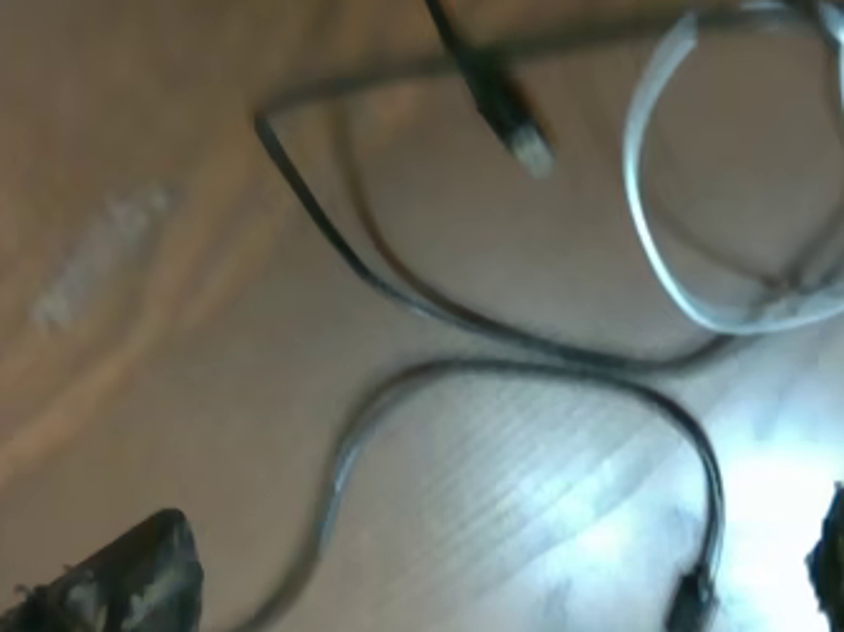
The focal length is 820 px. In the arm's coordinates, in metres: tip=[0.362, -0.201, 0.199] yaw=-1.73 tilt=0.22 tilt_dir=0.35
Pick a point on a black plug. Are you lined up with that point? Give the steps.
Black plug: pixel (694, 603)
Where the gripper would land: (554, 246)
Gap right in the image ≈ 0.060 m
Gap up in the image ≈ -0.149 m
Image right, in the arm's axes = (cos(yaw), sin(yaw)) = (cos(-1.73), sin(-1.73)) = (-0.159, -0.987)
Image up, in the arm's axes = (-sin(yaw), cos(yaw)) = (0.987, -0.159)
Move = gap right × image right + gap up × image up = 0.060 × (-0.159, -0.987) + (-0.149) × (0.987, -0.159) = (-0.157, -0.036) m
New position = tip + move = (0.362, -0.201) + (-0.157, -0.036) = (0.205, -0.237) m
Length of the move = √((-0.157)² + (-0.036)²) = 0.161 m
Lined up (within 0.02 m)? 0.161 ≥ 0.02, so no
